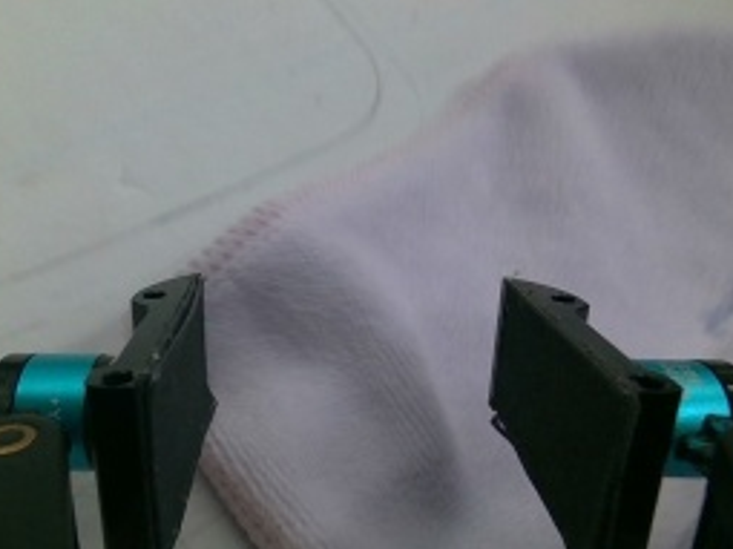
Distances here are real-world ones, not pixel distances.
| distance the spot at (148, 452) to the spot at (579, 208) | 0.124 m. |
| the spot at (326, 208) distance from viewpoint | 0.118 m. |
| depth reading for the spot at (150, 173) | 0.129 m. |
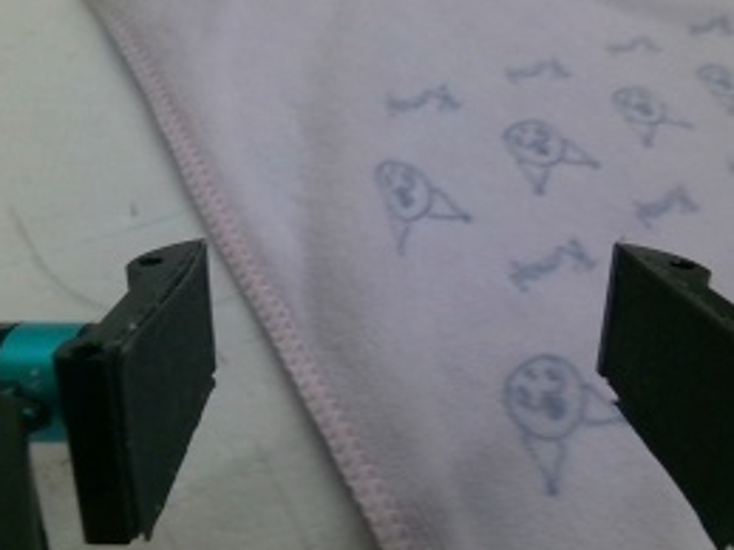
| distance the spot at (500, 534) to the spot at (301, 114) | 0.113 m. |
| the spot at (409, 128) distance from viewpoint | 0.175 m. |
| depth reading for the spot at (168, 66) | 0.162 m. |
